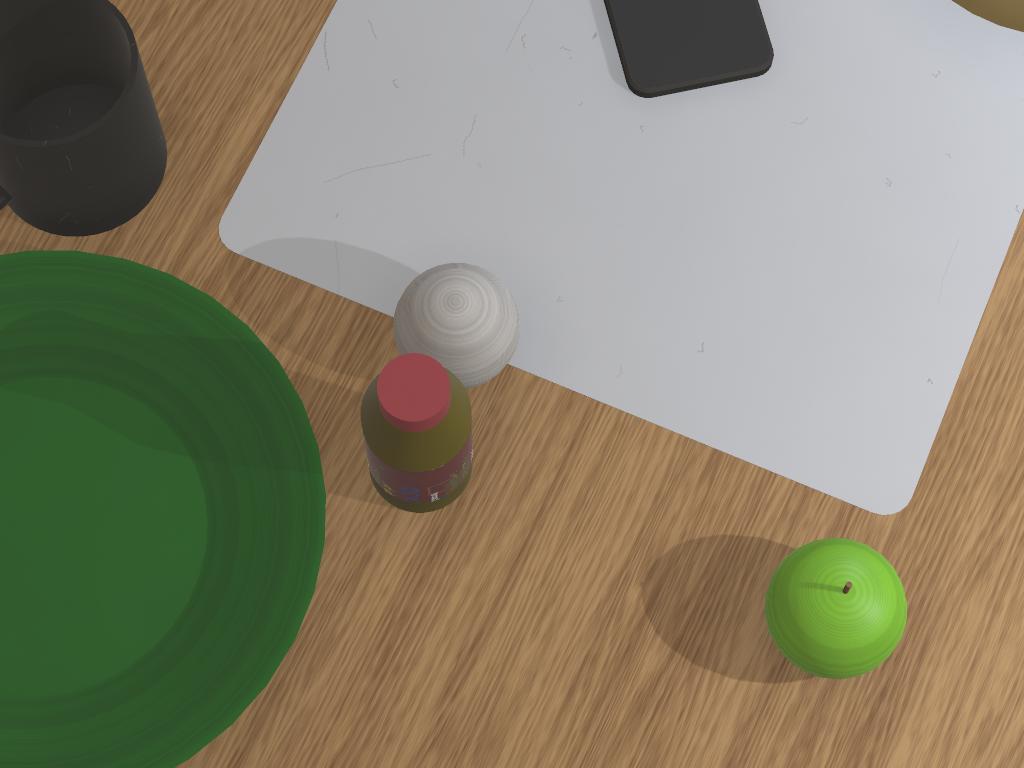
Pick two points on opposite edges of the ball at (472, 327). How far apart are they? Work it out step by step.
Physical span ~ 5.5 cm
Edges: (404, 292), (514, 349)
Apparent span = sqrt((514 - 404)**2 + (349 - 292)**2) = 124 px
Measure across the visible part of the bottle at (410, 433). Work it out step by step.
Physical span ~ 4.5 cm
Edges: (364, 440), (471, 425)
Apparent span = sqrt((471 - 364)**2 + (440 - 425)**2) = 108 px
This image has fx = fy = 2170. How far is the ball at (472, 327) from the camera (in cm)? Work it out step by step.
Depth = focal length * physical span / apparent span = 2170 * 5.5 / 124 = 96.2 cm
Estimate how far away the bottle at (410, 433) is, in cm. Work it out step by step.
Depth = focal length * physical span / apparent span = 2170 * 4.5 / 108 = 90.4 cm
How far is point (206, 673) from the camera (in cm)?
92.9
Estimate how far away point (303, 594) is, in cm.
93.1
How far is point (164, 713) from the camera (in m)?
0.922
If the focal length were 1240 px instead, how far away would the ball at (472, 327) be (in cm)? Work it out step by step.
Depth = focal length * physical span / apparent span = 1240 * 5.5 / 124 = 55.0 cm
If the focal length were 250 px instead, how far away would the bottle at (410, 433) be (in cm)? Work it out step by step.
Depth = focal length * physical span / apparent span = 250 * 4.5 / 108 = 10.4 cm
